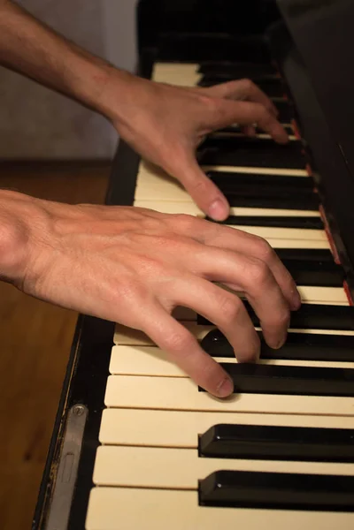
At full length, the black piano key at (251, 153) measures close to 9 centimetres.
In the real scene, the black piano key at (251, 153) and the piano key at (233, 209) are separated by 8 centimetres, point to point.
At full length, the piano key at (233, 209) measures close to 14 centimetres.
